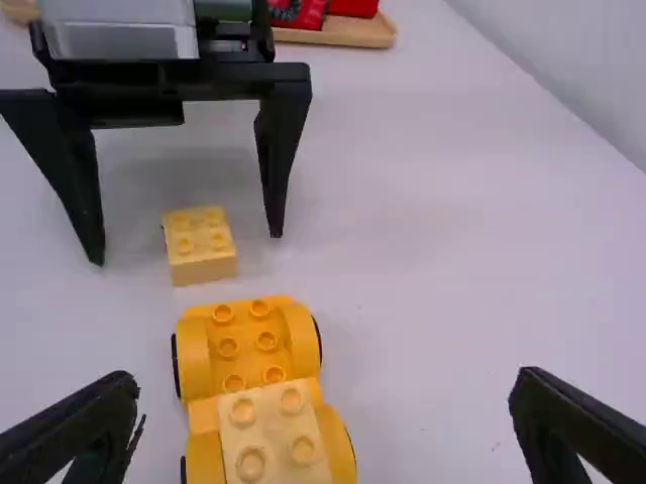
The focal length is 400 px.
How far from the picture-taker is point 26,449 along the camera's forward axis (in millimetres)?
62

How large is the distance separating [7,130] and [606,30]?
1.823 feet

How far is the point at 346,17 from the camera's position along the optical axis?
471 millimetres

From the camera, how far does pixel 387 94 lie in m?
0.38

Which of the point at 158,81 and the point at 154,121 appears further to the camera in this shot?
the point at 154,121

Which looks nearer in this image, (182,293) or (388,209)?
(182,293)

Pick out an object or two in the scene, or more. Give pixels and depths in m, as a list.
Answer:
- straight crossbar (183, 83): 0.172 m

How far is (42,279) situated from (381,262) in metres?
0.18

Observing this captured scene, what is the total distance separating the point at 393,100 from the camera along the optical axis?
371mm

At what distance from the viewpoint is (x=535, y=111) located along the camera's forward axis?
1.375 ft

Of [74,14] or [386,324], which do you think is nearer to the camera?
[74,14]

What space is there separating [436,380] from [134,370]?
5.56 inches

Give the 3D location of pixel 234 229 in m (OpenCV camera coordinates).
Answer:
(-0.053, -0.010, 0.233)

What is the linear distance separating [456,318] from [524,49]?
458mm

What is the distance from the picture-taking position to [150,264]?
0.677 feet

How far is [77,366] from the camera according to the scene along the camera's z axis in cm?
16.7

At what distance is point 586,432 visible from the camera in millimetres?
69

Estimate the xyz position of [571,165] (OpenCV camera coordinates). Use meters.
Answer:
(0.227, -0.074, 0.360)
